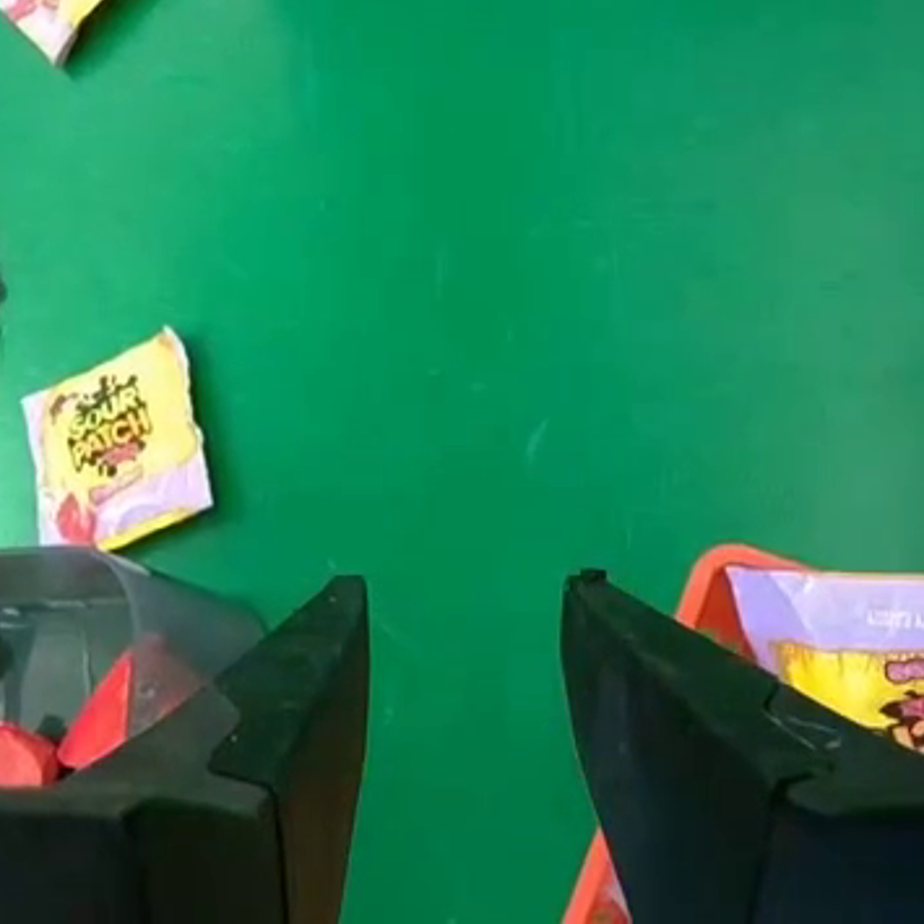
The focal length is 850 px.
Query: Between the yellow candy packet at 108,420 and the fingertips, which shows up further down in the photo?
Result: The fingertips
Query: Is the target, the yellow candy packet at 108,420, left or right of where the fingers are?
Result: Left
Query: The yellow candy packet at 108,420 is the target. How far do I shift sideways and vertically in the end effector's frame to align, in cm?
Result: Left 12.3 centimeters, down 4.2 centimeters
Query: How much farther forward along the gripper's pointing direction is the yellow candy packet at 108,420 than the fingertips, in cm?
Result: 22.2 centimeters
